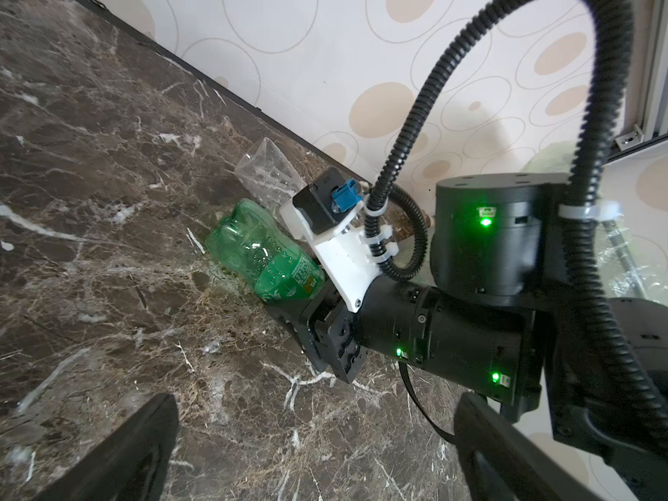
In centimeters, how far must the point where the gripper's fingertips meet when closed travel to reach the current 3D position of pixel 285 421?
20.6

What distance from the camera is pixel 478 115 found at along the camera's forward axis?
505 mm

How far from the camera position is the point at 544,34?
15.41 inches

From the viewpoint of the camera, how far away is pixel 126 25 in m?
0.276

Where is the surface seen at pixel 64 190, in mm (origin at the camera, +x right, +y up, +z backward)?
(-194, 41, -187)

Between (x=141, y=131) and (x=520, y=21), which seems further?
(x=520, y=21)

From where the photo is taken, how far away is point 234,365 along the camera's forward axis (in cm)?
24.5

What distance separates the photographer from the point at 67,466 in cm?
15.0

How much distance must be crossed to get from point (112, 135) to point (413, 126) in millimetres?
242

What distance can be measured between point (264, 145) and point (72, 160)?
161 mm

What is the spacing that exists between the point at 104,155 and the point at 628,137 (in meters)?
0.859

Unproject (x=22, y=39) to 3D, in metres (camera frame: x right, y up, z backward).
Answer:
(-0.235, 0.148, -0.193)

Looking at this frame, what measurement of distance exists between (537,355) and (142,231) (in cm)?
28.6

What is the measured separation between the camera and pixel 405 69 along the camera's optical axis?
1.338 feet

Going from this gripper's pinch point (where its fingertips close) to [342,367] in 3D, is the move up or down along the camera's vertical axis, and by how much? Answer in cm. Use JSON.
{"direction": "down", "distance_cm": 3.3}

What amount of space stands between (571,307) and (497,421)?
9.5cm

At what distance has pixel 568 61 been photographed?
0.434m

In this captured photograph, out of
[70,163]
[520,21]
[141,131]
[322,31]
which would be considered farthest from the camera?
[520,21]

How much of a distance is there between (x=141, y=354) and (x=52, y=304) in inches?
2.44

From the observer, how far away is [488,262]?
0.152m

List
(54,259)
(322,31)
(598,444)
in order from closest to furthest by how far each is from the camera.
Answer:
(598,444), (54,259), (322,31)

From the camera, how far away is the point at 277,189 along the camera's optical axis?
303 millimetres

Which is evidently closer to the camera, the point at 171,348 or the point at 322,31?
the point at 171,348

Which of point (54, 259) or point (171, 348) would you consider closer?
point (54, 259)

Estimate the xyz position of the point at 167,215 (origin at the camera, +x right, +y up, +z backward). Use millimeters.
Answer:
(-149, 29, -239)

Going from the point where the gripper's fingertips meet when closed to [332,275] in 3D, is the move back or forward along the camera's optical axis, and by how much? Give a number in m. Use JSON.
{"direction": "forward", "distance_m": 0.105}

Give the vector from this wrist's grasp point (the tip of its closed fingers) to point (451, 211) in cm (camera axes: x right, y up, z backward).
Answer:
(7.1, 7.1, -6.4)
